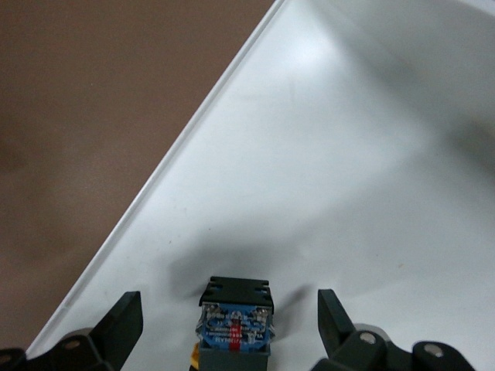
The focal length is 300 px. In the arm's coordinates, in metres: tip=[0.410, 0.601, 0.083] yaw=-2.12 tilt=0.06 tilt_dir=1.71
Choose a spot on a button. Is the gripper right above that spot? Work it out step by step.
Button: at (236, 325)
Where the gripper would land: (229, 295)
Offset right in the picture ≈ 0.005 m
Offset up in the picture ≈ -0.010 m
Picture right, in the arm's axes = (cos(yaw), sin(yaw)) = (cos(-2.12), sin(-2.12)) = (-0.522, -0.853)
Picture up, in the arm's axes = (-sin(yaw), cos(yaw)) = (0.853, -0.522)
Move = offset right * picture right + offset up * picture up = 0.005 * (-0.522, -0.853) + (-0.010) * (0.853, -0.522) = (-0.011, 0.001) m
Goal = tip + move = (0.410, 0.601) + (-0.011, 0.001) = (0.399, 0.602) m
Distance to move = sqrt((-0.011)^2 + 0.001^2) = 0.011 m
Lined up (within 0.02 m)? 0.011 < 0.02, so yes
